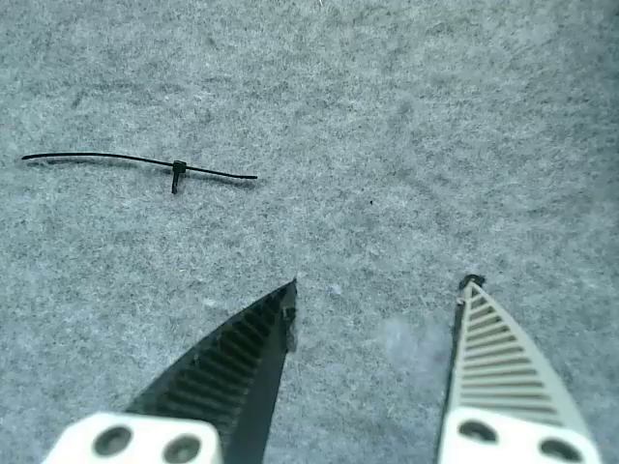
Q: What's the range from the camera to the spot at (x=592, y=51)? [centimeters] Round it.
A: 17cm.
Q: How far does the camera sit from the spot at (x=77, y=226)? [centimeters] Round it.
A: 19cm.
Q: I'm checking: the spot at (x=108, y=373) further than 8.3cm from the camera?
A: yes
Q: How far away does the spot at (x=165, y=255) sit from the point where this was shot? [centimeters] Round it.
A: About 19cm.
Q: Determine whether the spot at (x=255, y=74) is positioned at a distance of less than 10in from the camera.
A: yes
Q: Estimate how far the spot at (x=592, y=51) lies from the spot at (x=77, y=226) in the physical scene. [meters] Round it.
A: Around 0.22m.
